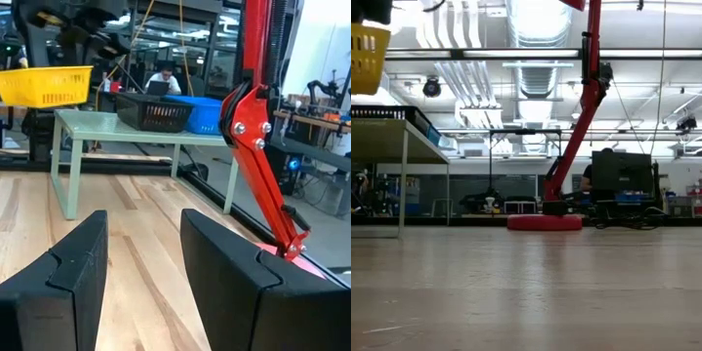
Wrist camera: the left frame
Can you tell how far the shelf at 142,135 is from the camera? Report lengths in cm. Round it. approximately 51 cm
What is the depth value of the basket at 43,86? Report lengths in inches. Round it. approximately 18 in
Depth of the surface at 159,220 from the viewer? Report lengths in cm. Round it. approximately 58 cm
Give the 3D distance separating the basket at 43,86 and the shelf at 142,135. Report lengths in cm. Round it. approximately 17 cm
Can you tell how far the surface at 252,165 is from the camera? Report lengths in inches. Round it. approximately 11 in
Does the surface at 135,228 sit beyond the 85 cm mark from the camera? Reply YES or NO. NO
